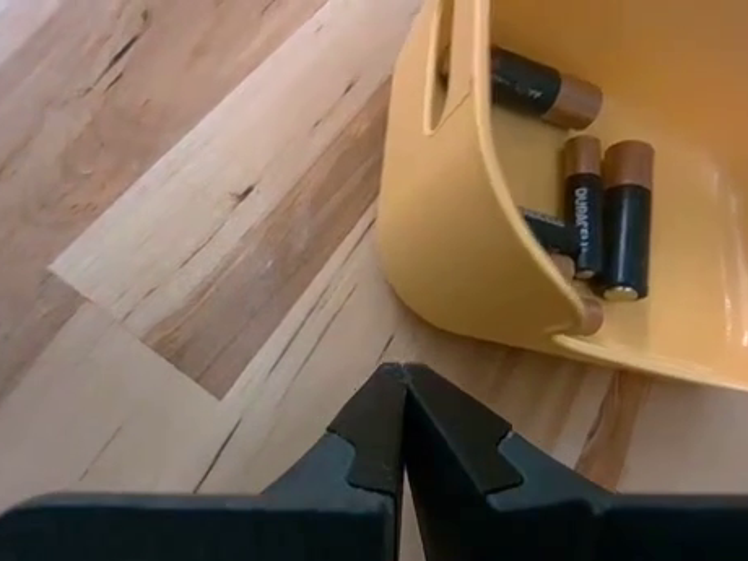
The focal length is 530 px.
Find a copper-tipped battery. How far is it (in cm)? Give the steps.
Pixel: (628, 155)
Opposite edges: (622, 300), (630, 139)
Size in pixels = √((630 - 622)² + (300 - 139)²) = 161 px
Real size ≈ 4.9 cm
Distance from the camera = focal length × real size / size in pixels = 530 × 4.9 / 161 = 16.1 cm
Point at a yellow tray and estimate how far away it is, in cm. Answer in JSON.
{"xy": [737, 80], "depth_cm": 15.9}
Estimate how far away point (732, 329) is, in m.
0.173
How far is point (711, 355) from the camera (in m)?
0.167
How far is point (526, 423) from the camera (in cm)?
14.2
